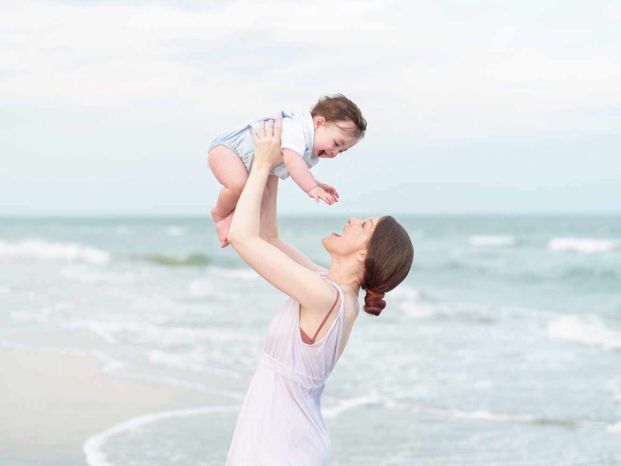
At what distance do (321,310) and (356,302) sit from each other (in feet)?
0.91

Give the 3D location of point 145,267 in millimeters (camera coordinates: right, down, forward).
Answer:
(-5730, 1205, 24310)

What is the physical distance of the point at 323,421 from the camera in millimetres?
2734

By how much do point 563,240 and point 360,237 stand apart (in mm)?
38904

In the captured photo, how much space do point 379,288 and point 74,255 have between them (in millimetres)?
28985

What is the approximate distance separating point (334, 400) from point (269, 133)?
15.3 feet

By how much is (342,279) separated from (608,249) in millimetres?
33328

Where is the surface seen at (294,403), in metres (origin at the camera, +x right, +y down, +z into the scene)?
(-0.06, 0.63, 2.57)

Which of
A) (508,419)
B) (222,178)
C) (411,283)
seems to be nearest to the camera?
(222,178)

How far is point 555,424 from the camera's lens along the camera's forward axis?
21.3 ft

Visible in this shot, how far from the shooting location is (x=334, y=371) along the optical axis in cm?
804

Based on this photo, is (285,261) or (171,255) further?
(171,255)

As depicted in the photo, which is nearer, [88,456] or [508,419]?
[88,456]

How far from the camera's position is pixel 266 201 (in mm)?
3120

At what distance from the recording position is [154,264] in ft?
87.2

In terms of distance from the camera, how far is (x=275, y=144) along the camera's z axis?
2698 millimetres

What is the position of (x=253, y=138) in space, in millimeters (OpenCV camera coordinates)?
(-226, -377, 2780)

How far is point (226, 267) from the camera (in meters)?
25.6

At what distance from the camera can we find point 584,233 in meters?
48.7

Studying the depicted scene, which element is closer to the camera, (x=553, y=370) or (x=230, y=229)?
(x=230, y=229)

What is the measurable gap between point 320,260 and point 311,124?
23.7m

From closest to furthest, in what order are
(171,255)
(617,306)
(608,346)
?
(608,346), (617,306), (171,255)

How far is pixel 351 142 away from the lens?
10.3ft
